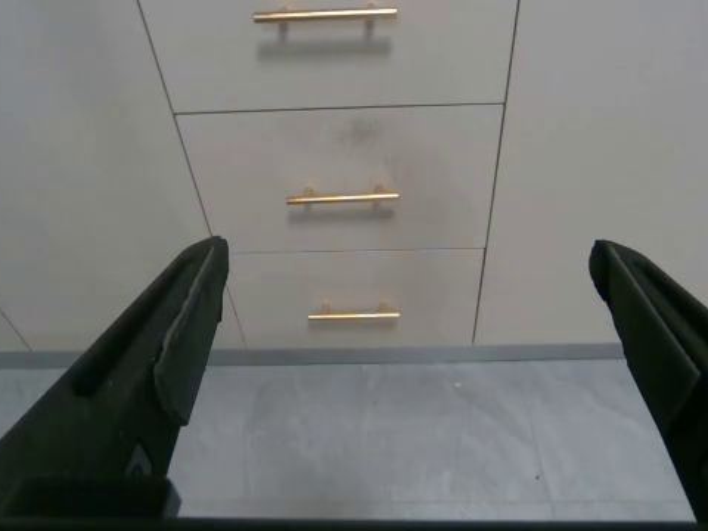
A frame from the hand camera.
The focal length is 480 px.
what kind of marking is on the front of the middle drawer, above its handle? a faint dark smudge
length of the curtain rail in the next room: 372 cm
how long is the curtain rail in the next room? 372 cm
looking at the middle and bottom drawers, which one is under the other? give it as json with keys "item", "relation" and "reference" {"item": "bottom drawer", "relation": "under", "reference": "middle drawer"}
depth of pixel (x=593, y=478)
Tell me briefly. Depth: 0.77 meters.
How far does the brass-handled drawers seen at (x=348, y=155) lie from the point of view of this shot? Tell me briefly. 0.66 meters, roughly.
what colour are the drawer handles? the drawer handles are gold.
